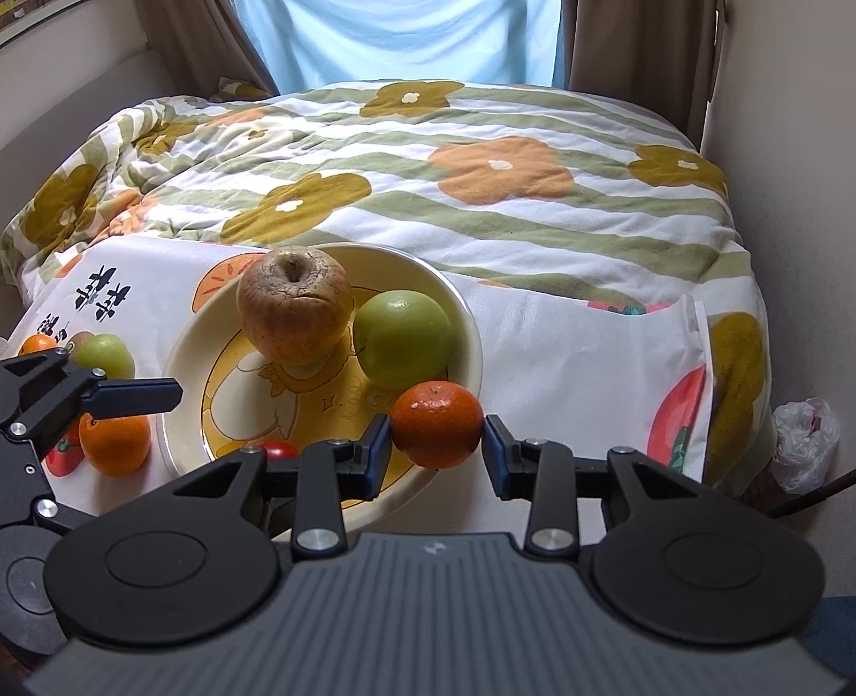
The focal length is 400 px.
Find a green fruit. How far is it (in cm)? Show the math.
Pixel: (404, 338)
Opposite edges: (356, 357), (449, 319)
Apparent span = sqrt((449 - 356)^2 + (357 - 319)^2) = 100 px
Real span: about 5.4 cm
Distance = focal length * real span / apparent span = 400 * 5.4 / 100 = 21.6 cm
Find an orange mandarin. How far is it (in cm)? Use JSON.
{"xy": [436, 423], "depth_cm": 13.0}
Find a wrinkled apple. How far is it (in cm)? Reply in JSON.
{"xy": [295, 308], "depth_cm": 20.3}
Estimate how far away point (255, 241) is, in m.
0.65
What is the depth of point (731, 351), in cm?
40.1
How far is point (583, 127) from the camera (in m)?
0.82
